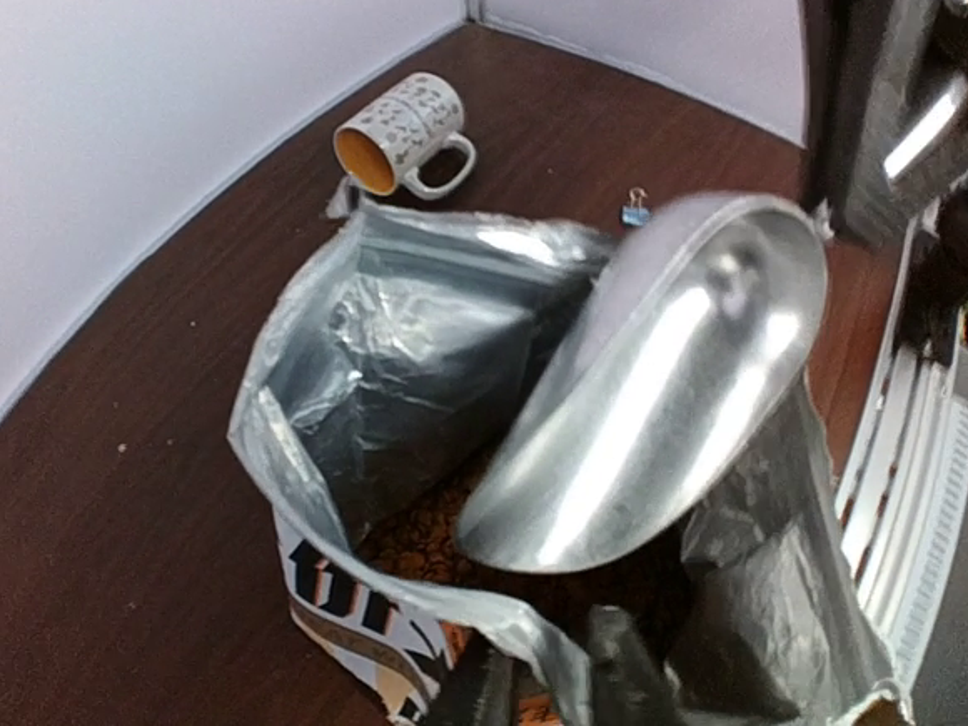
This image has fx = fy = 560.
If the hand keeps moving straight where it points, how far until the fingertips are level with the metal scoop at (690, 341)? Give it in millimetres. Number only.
51
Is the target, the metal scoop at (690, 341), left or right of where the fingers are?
right
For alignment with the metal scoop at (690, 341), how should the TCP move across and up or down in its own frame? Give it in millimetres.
right 31, up 36
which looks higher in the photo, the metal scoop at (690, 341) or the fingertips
the metal scoop at (690, 341)
